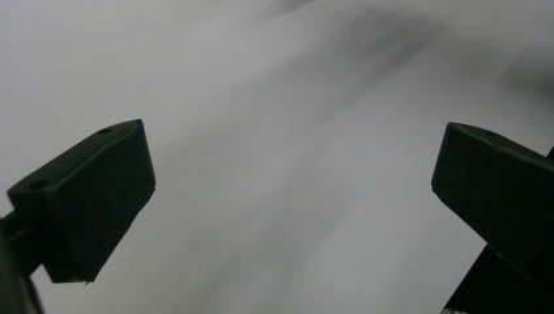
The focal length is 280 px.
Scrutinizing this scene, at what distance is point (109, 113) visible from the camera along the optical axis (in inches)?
8.08

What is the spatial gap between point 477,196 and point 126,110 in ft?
0.71

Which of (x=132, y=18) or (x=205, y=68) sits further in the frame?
(x=132, y=18)

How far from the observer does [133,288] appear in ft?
0.48

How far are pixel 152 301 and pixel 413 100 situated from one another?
0.24 meters

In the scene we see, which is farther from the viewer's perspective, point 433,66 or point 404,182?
point 433,66

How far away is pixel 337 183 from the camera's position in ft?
0.63

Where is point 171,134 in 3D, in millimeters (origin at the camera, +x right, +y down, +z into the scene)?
(-75, -16, 201)

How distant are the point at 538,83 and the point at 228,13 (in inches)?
12.35

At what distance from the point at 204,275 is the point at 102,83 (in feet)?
0.56

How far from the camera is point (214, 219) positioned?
171 millimetres

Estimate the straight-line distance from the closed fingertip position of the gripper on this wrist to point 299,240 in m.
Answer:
0.08

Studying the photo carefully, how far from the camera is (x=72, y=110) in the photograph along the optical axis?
0.20 metres

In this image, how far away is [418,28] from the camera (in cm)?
30.5

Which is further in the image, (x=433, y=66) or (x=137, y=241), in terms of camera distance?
(x=433, y=66)

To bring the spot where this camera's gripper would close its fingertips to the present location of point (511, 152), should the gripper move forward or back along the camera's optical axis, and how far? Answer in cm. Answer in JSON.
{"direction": "back", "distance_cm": 4.1}

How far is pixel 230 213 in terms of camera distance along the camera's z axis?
0.572ft

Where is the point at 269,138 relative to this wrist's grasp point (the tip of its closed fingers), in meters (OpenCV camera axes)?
(-0.010, -0.009, 0.100)

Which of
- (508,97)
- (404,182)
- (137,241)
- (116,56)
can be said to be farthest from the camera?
(508,97)

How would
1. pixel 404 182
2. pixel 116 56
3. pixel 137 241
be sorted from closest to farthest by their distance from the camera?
pixel 137 241, pixel 404 182, pixel 116 56

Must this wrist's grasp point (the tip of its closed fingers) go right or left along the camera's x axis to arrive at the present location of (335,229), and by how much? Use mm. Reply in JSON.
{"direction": "right", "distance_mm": 31}

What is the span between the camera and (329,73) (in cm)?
25.2

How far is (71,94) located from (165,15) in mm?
120

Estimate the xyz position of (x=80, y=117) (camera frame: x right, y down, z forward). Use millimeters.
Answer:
(-141, -29, 201)

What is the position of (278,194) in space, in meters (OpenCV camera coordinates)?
(0.001, 0.024, 0.184)

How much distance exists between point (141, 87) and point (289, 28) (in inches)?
5.99

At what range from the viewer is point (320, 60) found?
260 mm
